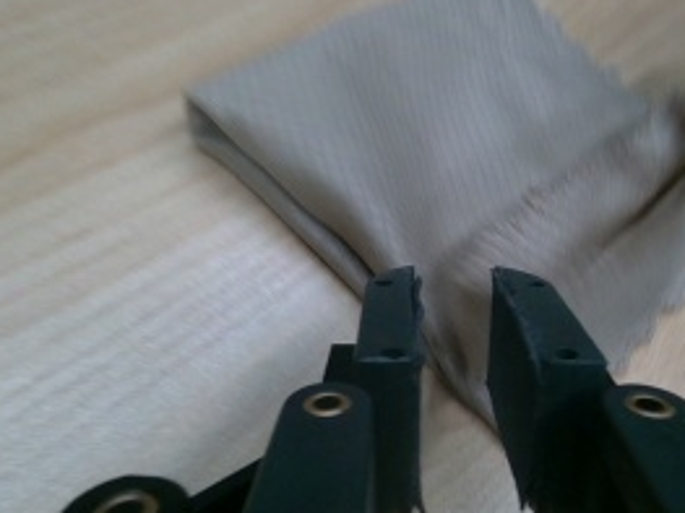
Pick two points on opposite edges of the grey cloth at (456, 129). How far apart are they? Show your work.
True size ≈ 12.0 cm
Edge pixels: (343, 21), (653, 319)
Size in pixels = √((653 - 343)² + (319 - 21)²) = 430 px
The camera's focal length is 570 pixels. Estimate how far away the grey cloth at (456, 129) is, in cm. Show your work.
Distance from the camera = focal length · true size / size in pixels = 570 · 12.0 / 430 = 15.9 cm
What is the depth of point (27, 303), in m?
0.119
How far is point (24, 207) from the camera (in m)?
0.129
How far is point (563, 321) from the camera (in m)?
0.081
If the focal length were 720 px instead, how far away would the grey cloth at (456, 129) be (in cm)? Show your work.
Distance from the camera = focal length · true size / size in pixels = 720 · 12.0 / 430 = 20.1 cm
